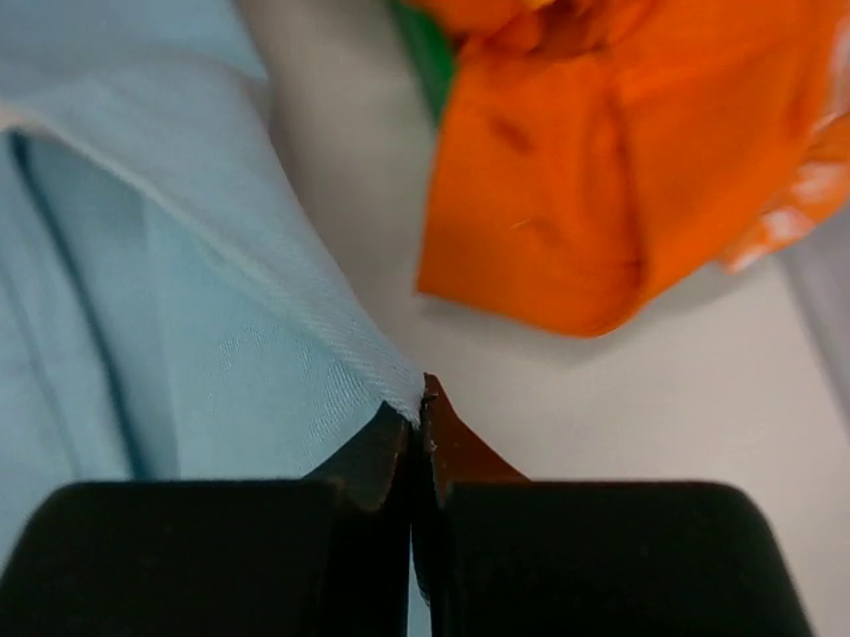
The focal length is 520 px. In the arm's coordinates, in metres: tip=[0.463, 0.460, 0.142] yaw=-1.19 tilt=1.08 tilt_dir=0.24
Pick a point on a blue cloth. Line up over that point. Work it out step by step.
Blue cloth: pixel (187, 337)
Spot straight below the gripper: (357, 407)
Gap right in the picture ≈ -0.078 m
Gap up in the picture ≈ 0.029 m
Picture right, in the arm's axes = (cos(yaw), sin(yaw)) = (cos(-1.19), sin(-1.19)) = (0.372, -0.928)
Picture up, in the arm's axes = (-sin(yaw), cos(yaw)) = (0.928, 0.372)
Move = gap right · picture right + gap up · picture up = -0.078 · (0.372, -0.928) + 0.029 · (0.928, 0.372) = (-0.002, 0.083) m
New position = tip + move = (0.463, 0.460) + (-0.002, 0.083) = (0.461, 0.543) m
Length of the move = √((-0.002)² + 0.083²) = 0.083 m
Lined up before moving (within 0.02 m)? 0.083 ≥ 0.02, so no
